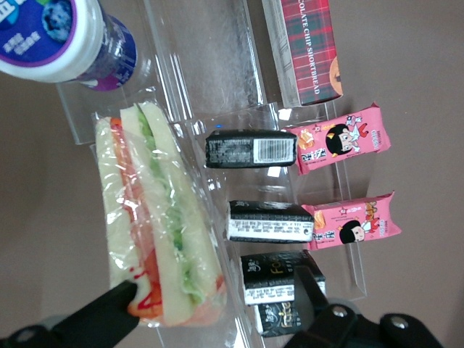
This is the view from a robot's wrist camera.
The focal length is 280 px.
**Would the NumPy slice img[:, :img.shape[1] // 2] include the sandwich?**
yes

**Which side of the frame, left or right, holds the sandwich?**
left

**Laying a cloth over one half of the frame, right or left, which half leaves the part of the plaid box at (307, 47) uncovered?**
left

